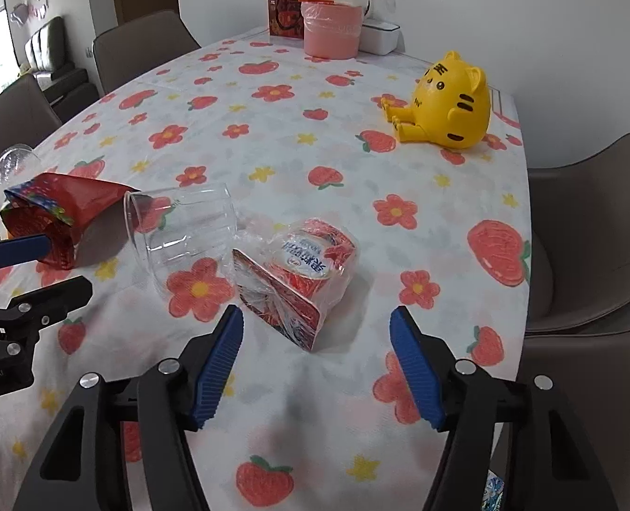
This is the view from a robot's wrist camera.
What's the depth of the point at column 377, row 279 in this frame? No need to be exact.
21 centimeters
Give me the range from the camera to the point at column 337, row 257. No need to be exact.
17 centimeters
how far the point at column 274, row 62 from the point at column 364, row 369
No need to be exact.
57 centimeters
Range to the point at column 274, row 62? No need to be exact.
48 centimeters
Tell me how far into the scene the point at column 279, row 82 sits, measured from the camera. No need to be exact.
41 centimeters
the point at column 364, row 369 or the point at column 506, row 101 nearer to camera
the point at column 364, row 369
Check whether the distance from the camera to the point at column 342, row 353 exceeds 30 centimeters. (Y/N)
N
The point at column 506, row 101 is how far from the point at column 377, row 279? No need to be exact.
59 centimeters
